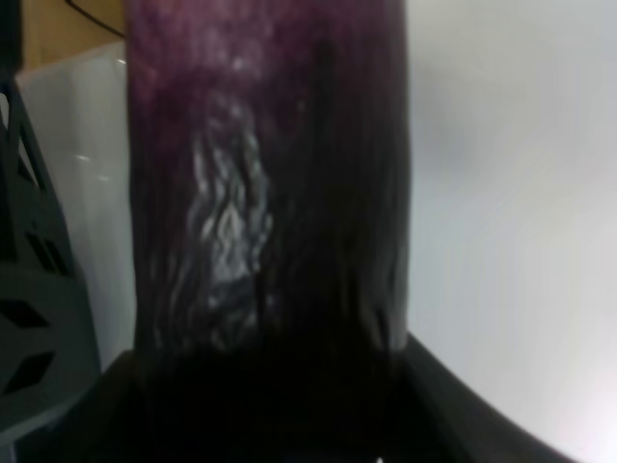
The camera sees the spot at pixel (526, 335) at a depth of 24 cm.
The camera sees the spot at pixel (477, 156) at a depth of 25 cm.
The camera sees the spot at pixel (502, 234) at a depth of 25 cm.
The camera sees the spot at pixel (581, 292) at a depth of 24 cm.
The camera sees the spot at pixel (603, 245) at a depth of 24 cm.
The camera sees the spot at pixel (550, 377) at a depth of 24 cm.
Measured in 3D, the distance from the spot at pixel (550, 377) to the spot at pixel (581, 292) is 4 cm.
